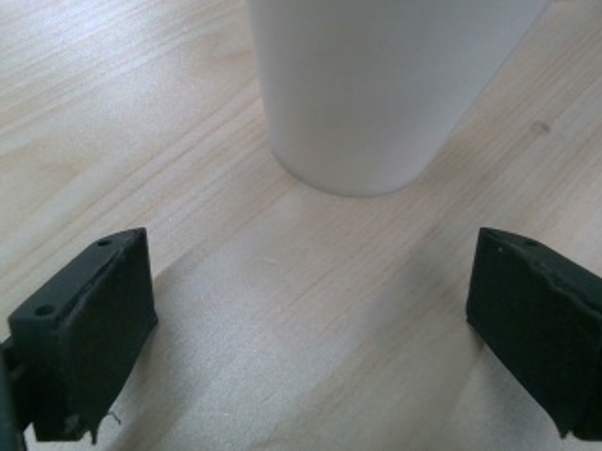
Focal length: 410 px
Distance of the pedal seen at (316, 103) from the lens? I don't see any pedal in this image.
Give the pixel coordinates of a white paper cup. (371, 89)
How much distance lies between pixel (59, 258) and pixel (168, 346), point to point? Approximately 4.4 centimeters
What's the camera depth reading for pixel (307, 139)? Approximately 10.0 centimeters
